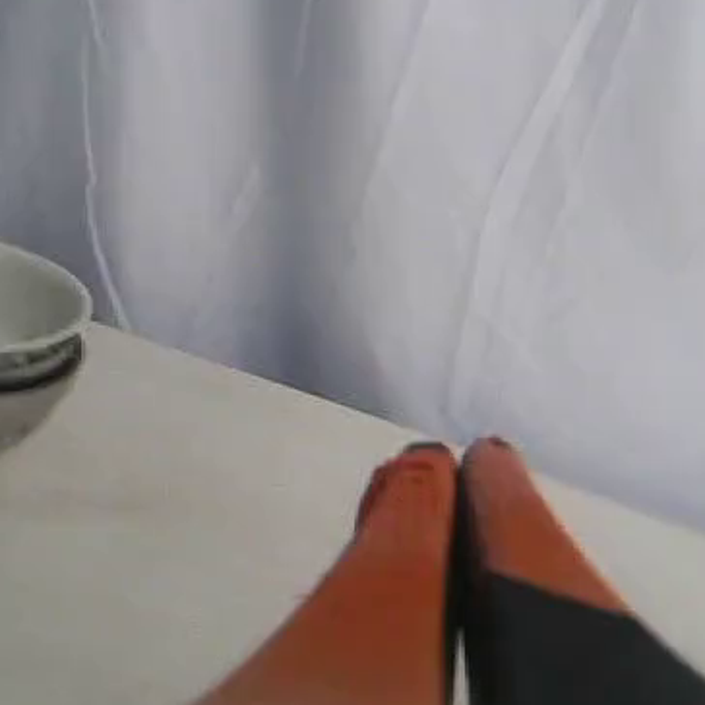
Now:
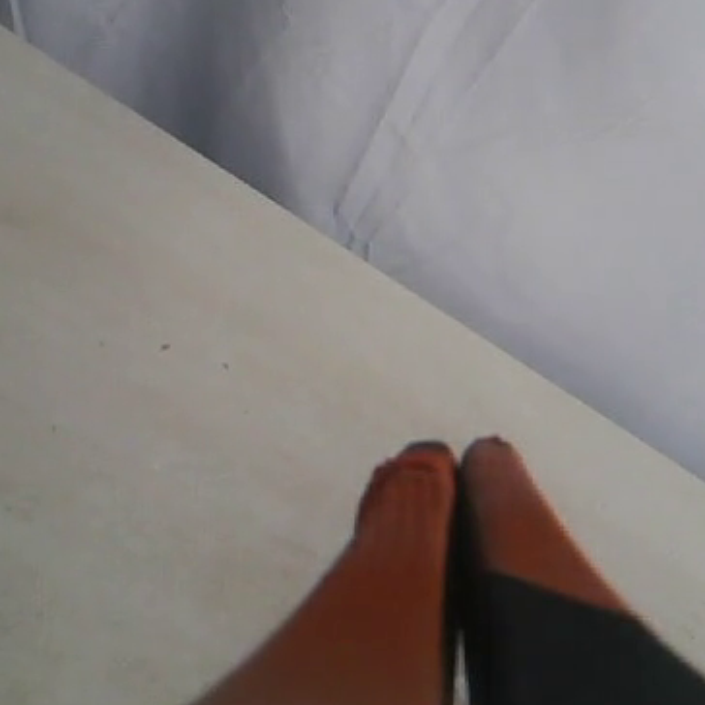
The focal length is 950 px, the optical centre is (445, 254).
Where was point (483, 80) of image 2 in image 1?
[548, 252]
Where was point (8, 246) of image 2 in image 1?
[147, 535]
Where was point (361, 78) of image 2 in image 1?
[435, 282]
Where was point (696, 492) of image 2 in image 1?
out of view
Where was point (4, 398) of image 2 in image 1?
[167, 688]
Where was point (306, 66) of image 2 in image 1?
[383, 286]
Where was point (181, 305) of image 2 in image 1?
[314, 548]
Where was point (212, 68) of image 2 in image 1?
[299, 311]
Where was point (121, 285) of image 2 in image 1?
[255, 545]
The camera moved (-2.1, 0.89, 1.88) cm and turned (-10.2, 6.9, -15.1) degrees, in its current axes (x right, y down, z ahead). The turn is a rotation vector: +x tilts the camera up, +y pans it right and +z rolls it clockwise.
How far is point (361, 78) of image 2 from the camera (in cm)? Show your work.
In image 1: (435, 282)
Lens distortion: small
Without the rotation = (435, 282) rotated by (10.2, -6.9, 15.1) degrees = (336, 94)
Disparity in x = 336 - 361 = -25 px
Pixels from centre = 336 - 445 = -109 px
Depth = (focal length * move right - pixels from centre * move ahead) / disparity = (950 * (-2.1) - (-109) * 1.88) / (-25) = (-1995 - (-204.92)) / (-25) = -1790.08 / (-25) = 71.6 cm
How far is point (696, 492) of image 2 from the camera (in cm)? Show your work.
In image 1: out of view, so can't triangulate
Depth by eye: about 82.4 cm
